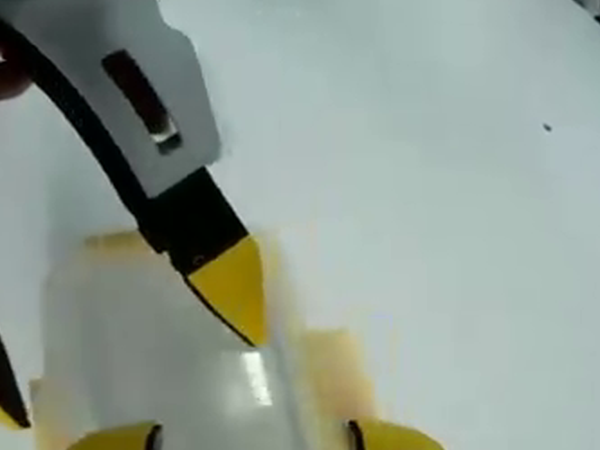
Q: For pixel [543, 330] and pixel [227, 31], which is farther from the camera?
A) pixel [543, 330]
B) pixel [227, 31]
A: B
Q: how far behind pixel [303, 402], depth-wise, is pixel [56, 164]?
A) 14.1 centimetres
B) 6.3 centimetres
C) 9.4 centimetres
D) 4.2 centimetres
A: B
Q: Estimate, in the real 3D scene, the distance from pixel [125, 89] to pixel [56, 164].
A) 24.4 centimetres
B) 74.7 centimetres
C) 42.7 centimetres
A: A
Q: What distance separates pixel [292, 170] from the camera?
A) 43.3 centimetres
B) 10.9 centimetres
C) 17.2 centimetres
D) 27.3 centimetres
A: D
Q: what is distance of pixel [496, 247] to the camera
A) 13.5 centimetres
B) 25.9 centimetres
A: B
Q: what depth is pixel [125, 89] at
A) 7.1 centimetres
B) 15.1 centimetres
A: A
